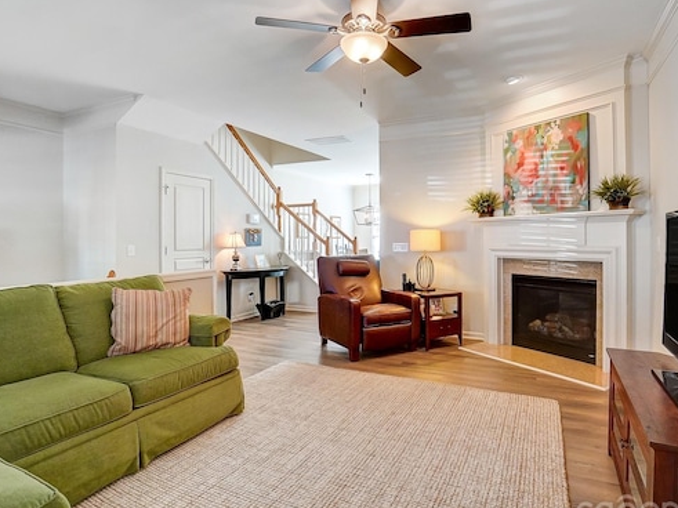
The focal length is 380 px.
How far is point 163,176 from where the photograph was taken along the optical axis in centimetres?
521

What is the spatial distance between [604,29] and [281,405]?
3.74 m

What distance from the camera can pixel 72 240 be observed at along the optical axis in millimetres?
5156

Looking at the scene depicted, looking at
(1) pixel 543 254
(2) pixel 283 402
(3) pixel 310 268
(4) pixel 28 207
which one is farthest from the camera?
(3) pixel 310 268

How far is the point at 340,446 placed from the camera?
2.29m

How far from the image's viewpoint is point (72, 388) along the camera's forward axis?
6.60ft

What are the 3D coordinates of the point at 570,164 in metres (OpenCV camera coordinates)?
(2.27, -0.87, 3.50)

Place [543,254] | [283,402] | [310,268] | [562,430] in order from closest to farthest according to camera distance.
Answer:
[562,430], [283,402], [543,254], [310,268]

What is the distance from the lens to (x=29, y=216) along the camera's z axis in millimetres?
4929

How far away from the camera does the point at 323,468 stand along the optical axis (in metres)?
2.08

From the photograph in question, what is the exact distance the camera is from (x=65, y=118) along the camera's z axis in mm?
5191

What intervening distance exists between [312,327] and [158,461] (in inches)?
135

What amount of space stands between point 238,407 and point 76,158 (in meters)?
4.13

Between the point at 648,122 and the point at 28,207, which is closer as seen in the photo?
the point at 648,122

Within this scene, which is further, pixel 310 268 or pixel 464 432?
pixel 310 268

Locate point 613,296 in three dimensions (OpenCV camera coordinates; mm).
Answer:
(2502, 384, 3213)

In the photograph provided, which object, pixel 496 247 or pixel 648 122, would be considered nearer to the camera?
pixel 648 122

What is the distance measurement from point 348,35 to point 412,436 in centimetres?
256

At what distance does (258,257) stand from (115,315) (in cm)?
396

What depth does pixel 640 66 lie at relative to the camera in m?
3.05

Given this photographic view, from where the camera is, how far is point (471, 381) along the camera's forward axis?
10.7ft

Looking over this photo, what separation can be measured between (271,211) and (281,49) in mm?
4002

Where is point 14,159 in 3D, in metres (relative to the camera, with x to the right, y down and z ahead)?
(-3.67, -1.08, 4.80)
